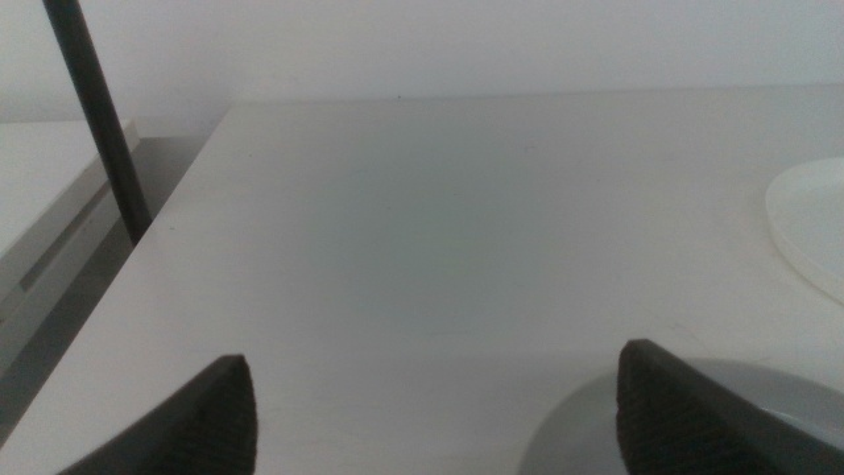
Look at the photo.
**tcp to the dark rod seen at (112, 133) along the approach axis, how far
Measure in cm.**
31.6 cm

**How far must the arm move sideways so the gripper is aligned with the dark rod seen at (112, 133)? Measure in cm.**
Left by 21.7 cm

